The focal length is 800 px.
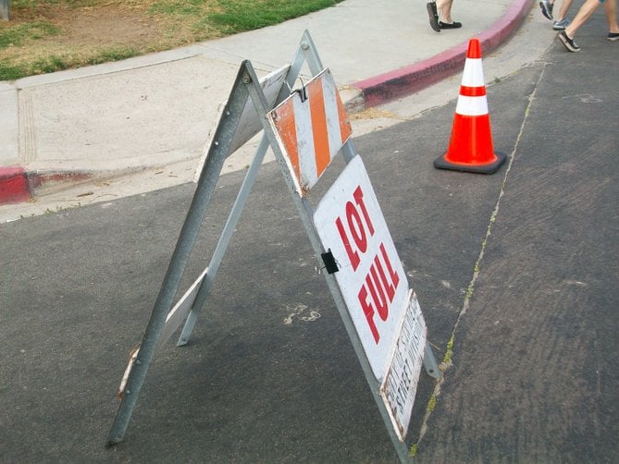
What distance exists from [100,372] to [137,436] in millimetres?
568

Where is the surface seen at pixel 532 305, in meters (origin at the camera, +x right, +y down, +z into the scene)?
(1.09, 0.36, 3.93)

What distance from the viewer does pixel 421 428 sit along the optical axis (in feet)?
10.0

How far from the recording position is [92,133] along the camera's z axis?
6718mm

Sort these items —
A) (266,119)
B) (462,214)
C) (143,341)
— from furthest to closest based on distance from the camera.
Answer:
(462,214) → (143,341) → (266,119)

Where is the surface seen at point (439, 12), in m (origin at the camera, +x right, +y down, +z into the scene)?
(1.60, -2.72, 9.93)

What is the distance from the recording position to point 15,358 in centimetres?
376

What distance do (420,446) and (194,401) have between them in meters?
0.97

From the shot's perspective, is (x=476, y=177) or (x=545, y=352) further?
(x=476, y=177)

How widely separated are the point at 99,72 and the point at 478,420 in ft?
20.3

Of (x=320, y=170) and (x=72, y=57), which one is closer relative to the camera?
(x=320, y=170)

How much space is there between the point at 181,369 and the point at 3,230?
233 cm

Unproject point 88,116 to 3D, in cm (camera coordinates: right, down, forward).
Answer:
(-194, -102, 706)

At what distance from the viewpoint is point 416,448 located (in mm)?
2947

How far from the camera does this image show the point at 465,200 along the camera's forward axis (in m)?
5.31

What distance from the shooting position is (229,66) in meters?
8.30

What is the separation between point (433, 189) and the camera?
18.1ft

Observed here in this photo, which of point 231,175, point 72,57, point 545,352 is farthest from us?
point 72,57

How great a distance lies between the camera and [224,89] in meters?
7.69

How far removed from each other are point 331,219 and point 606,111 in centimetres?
509

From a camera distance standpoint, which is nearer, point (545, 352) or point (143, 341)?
point (143, 341)

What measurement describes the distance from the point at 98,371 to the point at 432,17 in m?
7.28

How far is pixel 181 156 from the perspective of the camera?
6.39m
